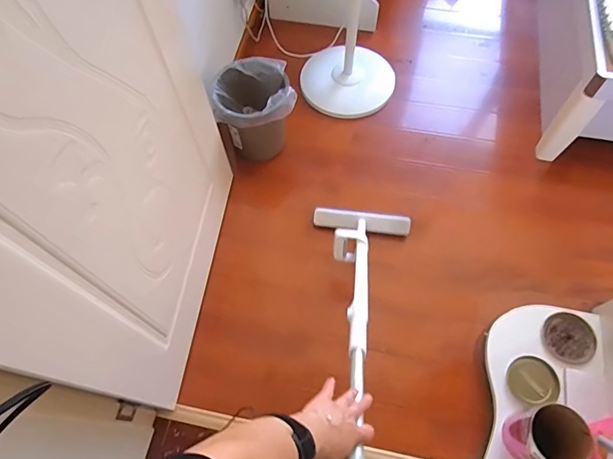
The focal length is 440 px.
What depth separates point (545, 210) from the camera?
1395 mm

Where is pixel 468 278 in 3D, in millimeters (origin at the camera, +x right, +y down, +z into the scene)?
(504, 153, 1371)

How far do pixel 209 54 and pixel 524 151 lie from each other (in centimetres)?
131.6

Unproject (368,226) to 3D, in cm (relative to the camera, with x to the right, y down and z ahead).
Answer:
(20.6, -1.1, 146.5)

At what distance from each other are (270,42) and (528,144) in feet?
3.92

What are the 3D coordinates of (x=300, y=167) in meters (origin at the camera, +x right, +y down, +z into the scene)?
(-0.023, -0.233, 1.646)

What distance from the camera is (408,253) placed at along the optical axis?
143.3cm

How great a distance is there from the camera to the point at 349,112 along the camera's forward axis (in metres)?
1.84

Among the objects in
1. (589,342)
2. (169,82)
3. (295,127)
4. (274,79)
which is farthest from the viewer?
(295,127)

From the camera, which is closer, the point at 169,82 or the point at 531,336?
the point at 169,82

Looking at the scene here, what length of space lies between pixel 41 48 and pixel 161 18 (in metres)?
0.37

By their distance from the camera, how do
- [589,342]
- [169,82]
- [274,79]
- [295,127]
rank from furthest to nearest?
[295,127]
[274,79]
[589,342]
[169,82]

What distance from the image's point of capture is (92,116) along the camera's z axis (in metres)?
0.74

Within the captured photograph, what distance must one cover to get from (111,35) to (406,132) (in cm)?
125.7

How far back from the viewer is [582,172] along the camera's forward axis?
1.60 meters

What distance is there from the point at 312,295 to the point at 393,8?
1.58 metres

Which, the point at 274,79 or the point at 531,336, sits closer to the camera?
the point at 531,336

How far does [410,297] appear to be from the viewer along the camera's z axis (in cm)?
139.9

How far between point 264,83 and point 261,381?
0.98 m

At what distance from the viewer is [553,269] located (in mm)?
1410

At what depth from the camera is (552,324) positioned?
1.29 meters

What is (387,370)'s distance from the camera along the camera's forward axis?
4.488 feet
